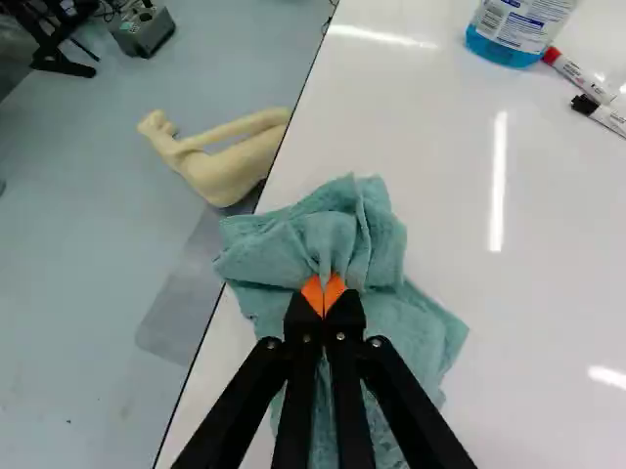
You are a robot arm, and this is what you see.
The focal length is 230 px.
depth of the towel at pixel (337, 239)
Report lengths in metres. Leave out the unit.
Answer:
0.156
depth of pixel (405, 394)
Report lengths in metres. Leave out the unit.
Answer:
0.097
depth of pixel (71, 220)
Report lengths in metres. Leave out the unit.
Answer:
1.089
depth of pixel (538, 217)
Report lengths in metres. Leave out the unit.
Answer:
0.241
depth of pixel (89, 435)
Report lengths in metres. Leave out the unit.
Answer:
0.783
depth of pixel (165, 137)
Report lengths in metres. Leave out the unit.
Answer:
1.050
